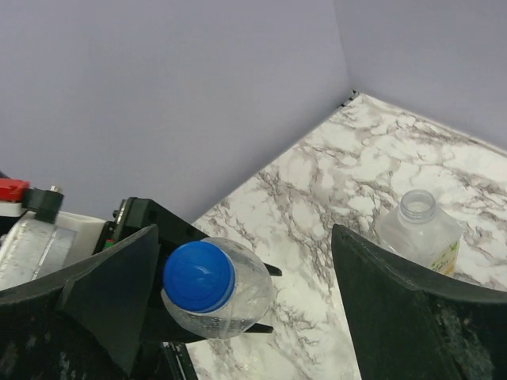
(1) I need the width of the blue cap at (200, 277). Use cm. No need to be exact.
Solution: 3 centimetres
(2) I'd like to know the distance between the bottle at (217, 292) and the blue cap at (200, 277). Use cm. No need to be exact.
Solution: 1 centimetre
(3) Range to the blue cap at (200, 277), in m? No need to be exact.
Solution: 0.13 metres
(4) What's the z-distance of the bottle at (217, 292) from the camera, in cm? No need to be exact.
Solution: 13 centimetres
